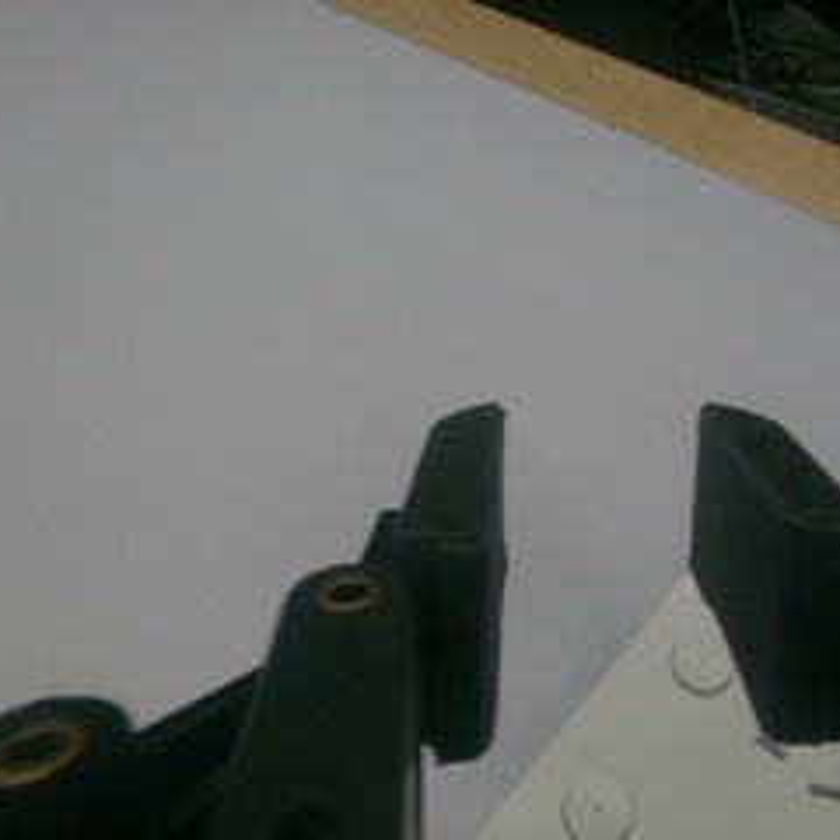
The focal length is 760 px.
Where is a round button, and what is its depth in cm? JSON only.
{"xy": [596, 799], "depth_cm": 15.9}
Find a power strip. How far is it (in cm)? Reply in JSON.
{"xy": [659, 768], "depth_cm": 16.3}
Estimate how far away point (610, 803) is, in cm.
15.8
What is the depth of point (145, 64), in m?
0.41
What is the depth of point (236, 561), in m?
0.22
